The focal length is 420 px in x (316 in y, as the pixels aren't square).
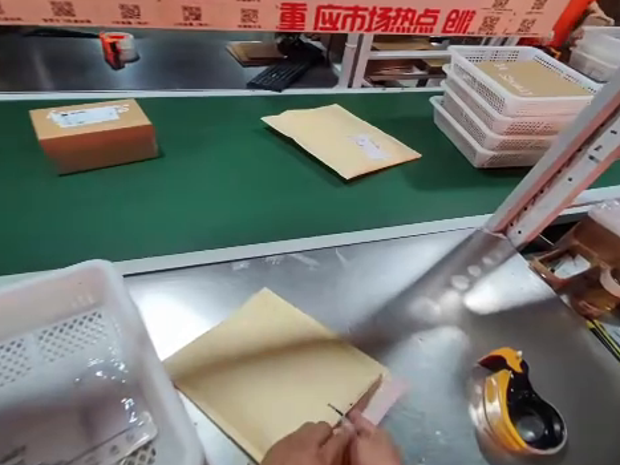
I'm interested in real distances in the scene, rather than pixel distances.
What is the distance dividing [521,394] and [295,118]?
1012 millimetres

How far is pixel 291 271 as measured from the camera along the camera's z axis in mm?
932

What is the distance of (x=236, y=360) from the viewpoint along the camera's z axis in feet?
2.202

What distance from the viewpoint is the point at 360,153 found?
3.739 feet

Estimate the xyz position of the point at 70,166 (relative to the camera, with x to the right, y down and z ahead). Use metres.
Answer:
(-0.586, -0.216, 1.033)

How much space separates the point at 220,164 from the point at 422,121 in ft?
2.359

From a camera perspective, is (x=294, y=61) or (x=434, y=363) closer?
(x=434, y=363)

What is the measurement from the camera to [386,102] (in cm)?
143.3

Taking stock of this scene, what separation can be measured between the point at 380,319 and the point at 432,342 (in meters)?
0.109

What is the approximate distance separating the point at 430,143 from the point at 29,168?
4.030 ft

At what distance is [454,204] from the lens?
3.514 feet

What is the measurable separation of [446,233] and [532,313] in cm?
27.4

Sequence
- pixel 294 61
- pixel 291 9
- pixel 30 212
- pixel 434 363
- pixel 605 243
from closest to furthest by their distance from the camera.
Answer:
pixel 291 9
pixel 434 363
pixel 605 243
pixel 30 212
pixel 294 61

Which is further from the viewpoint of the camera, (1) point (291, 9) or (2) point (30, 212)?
(2) point (30, 212)

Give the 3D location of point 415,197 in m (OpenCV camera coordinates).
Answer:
(0.286, -0.127, 1.112)

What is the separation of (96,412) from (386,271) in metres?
0.574

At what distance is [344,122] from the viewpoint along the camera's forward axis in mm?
1214

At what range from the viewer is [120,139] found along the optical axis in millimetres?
1014

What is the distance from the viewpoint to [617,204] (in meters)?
0.938

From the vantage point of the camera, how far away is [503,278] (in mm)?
952

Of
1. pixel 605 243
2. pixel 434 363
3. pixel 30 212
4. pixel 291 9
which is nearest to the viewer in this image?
pixel 291 9

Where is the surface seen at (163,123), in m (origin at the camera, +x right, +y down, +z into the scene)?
(-0.465, -0.459, 1.296)
